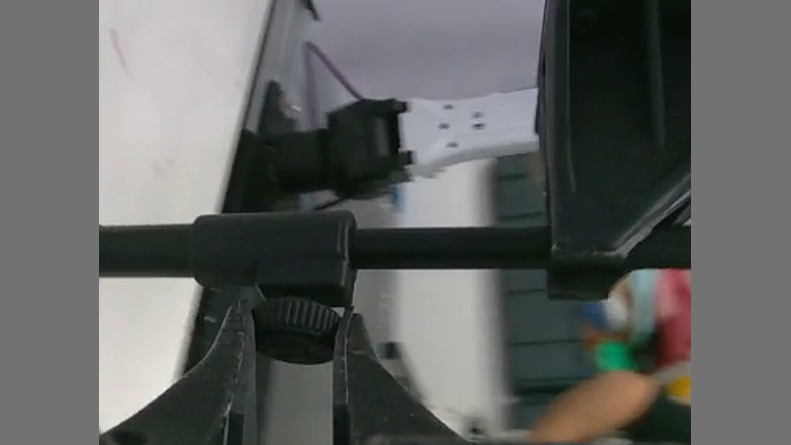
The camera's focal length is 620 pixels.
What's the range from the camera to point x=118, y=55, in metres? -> 0.395 m
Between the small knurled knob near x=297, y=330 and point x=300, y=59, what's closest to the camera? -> The small knurled knob near x=297, y=330
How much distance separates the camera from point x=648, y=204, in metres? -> 0.146 m
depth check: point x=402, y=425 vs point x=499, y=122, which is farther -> Point x=499, y=122
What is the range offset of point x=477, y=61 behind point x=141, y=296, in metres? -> 0.512 m
